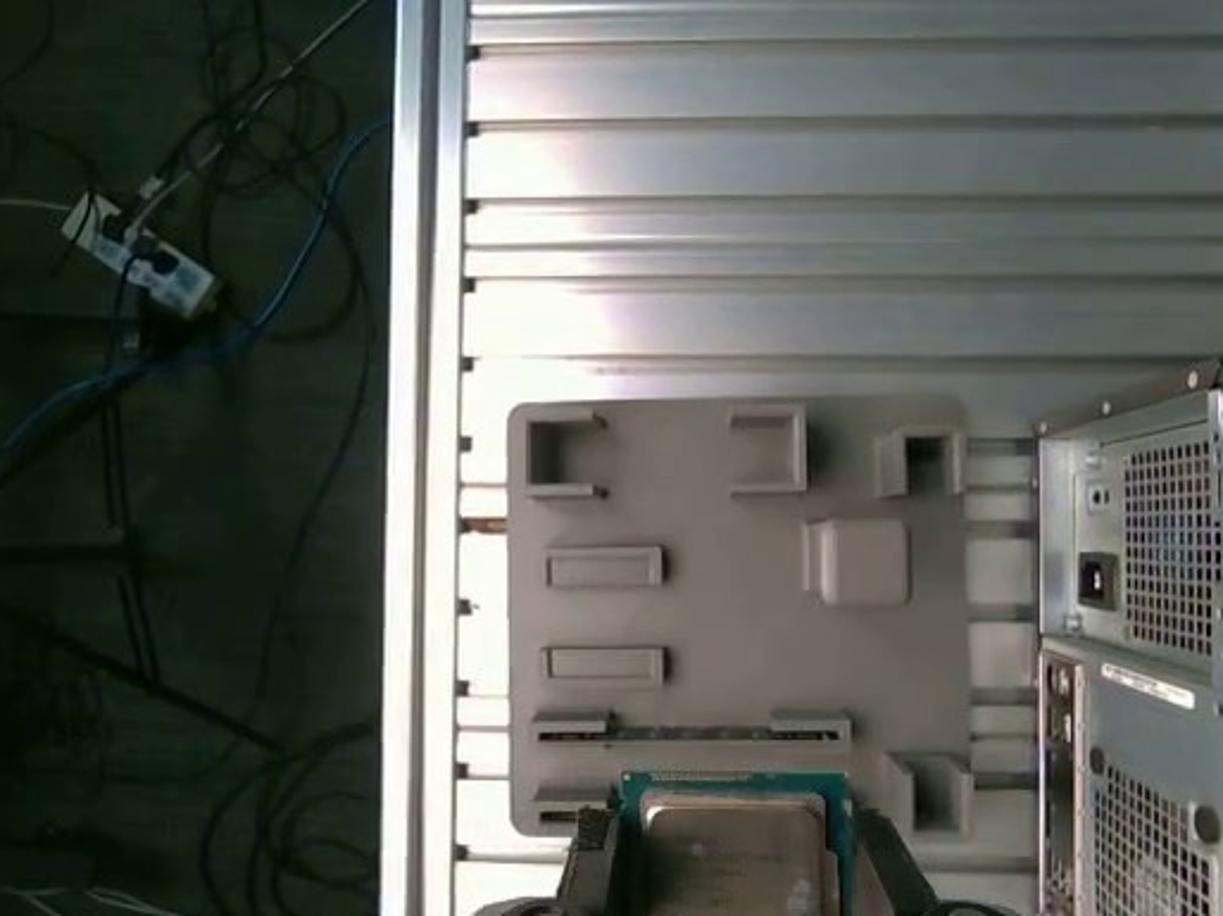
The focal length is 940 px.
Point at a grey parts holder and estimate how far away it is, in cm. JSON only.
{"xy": [738, 569], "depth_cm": 44.7}
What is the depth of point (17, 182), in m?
1.34
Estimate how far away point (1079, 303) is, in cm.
45.3
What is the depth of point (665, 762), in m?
0.44
